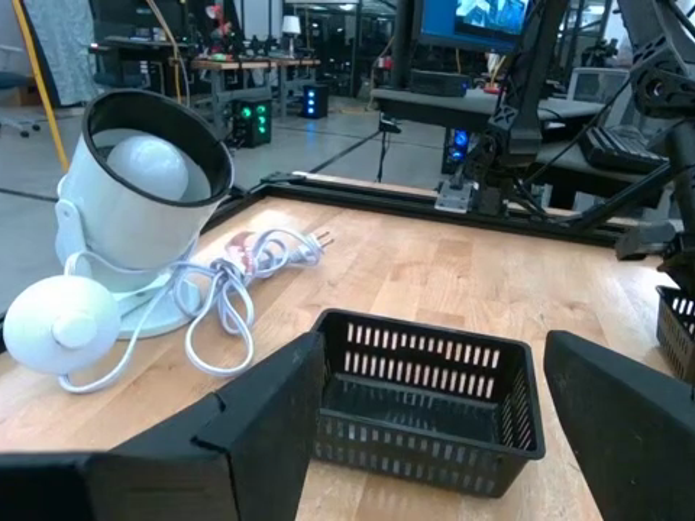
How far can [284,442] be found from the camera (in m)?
0.08

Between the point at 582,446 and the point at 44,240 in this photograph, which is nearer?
the point at 582,446

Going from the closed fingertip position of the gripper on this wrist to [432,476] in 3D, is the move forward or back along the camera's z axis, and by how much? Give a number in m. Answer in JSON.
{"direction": "forward", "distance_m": 0.160}

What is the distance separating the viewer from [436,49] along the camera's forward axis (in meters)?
1.19

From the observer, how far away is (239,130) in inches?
157.29

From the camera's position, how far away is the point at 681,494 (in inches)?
2.35

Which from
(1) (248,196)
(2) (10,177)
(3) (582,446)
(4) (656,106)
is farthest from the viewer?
(2) (10,177)

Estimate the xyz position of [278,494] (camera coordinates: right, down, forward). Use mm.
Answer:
(-11, 38, 77)

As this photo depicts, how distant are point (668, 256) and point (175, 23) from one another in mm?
4269

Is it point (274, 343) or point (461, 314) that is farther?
point (461, 314)

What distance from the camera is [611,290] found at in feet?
1.79

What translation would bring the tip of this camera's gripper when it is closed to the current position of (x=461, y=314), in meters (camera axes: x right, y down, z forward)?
(0.098, 0.036, 0.369)

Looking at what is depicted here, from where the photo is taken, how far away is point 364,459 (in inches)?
11.00

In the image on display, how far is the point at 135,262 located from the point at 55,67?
174.67 inches

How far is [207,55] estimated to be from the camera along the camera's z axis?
383.8cm

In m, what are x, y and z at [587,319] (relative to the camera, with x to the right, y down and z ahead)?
(0.258, 0.063, 0.481)

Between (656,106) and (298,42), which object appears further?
(298,42)

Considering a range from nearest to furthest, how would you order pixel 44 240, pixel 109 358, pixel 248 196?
pixel 109 358
pixel 248 196
pixel 44 240

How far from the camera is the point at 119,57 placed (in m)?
3.79

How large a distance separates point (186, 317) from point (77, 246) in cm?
10.5

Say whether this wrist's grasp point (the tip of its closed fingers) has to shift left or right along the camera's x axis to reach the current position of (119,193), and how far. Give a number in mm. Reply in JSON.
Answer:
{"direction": "left", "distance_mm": 175}

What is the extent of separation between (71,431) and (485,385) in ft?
0.92

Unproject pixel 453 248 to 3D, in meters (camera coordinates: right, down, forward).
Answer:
(0.150, -0.017, 0.648)

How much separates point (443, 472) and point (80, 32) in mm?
4654

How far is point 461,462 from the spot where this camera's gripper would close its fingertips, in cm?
17.6

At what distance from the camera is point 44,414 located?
33.1cm

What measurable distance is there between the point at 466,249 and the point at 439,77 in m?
0.66
